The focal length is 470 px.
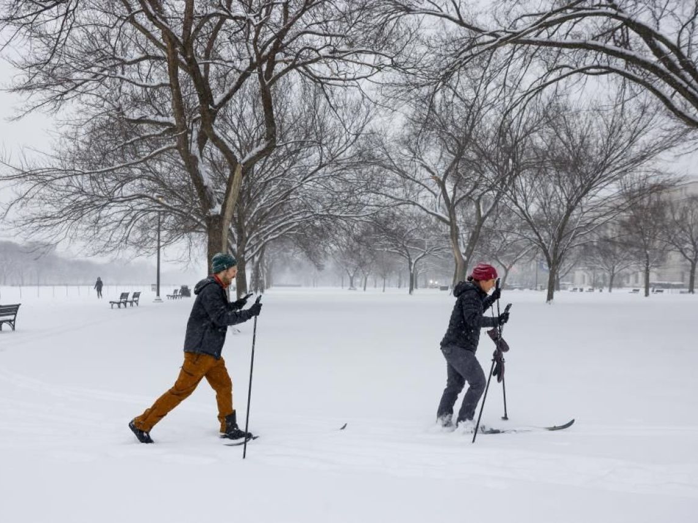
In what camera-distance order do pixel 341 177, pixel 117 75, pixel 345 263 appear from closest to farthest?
pixel 117 75
pixel 341 177
pixel 345 263

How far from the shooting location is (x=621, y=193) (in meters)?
24.2

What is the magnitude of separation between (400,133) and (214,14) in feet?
59.2

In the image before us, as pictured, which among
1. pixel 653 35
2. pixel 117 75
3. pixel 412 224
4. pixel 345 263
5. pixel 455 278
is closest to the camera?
pixel 653 35

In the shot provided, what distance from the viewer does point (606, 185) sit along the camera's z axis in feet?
78.7

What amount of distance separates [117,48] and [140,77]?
0.90m

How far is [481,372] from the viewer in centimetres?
466

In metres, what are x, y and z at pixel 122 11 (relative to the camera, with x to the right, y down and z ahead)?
(-5.43, -5.98, 11.19)

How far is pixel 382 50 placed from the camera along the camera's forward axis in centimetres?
1064

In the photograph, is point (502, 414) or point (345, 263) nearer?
point (502, 414)

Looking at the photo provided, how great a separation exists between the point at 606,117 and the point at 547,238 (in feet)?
36.4

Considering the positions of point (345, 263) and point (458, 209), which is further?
point (345, 263)

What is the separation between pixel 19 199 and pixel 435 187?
75.4 feet

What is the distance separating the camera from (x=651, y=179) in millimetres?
24586

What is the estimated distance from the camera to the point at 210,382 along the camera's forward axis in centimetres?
465

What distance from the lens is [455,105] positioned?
9989mm

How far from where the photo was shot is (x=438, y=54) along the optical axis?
31.6ft

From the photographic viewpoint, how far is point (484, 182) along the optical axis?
23.6 meters

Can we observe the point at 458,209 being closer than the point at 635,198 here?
No

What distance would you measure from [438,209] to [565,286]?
53297 millimetres

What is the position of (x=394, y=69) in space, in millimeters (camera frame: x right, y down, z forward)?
(1022, -4278, 10552)

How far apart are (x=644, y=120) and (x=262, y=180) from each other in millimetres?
17184

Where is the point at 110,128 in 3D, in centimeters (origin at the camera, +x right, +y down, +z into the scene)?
(-642, -359, 1258)
